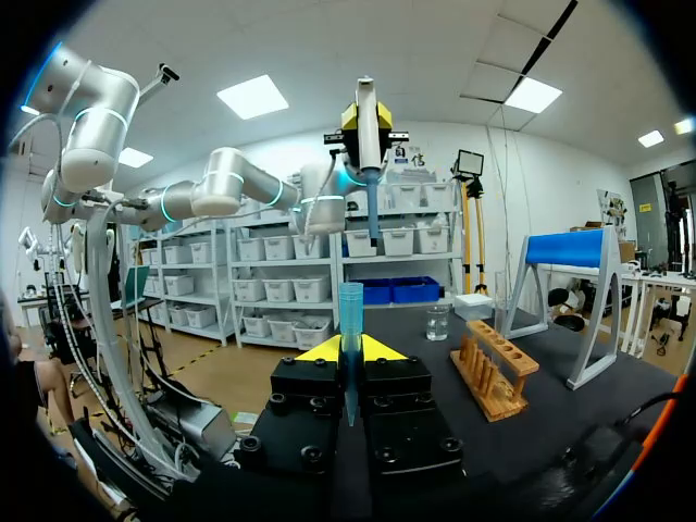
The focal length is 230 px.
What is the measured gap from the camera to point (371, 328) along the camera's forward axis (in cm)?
72.1

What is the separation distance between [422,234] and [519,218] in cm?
160.3

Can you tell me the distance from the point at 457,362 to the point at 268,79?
2378 mm

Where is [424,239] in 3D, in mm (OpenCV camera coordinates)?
(626, -123, 1936)

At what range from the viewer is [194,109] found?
5.645ft

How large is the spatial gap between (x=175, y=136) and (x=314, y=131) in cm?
198.9

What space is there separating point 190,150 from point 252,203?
182.9cm

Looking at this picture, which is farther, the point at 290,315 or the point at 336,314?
the point at 290,315

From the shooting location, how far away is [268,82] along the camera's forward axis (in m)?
1.587

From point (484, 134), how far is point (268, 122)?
110.86 inches

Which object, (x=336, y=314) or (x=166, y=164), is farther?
(x=166, y=164)

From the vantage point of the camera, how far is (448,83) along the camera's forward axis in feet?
5.554

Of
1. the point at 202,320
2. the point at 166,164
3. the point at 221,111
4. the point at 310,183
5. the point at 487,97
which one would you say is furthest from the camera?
the point at 166,164

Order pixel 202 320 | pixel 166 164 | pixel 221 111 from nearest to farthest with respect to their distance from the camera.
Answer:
pixel 221 111 → pixel 202 320 → pixel 166 164

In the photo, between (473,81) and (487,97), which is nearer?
(473,81)

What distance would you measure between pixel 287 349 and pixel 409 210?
1858mm

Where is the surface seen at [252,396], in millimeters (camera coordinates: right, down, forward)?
(-732, 1044, 1327)

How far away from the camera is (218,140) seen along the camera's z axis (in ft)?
8.337

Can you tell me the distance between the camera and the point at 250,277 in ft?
8.768

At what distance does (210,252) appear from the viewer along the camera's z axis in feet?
7.564

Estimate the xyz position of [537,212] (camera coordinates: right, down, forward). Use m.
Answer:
(2.490, -0.556, 2.312)

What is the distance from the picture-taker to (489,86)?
5.207 ft

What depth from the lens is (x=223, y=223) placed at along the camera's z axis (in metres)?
2.349
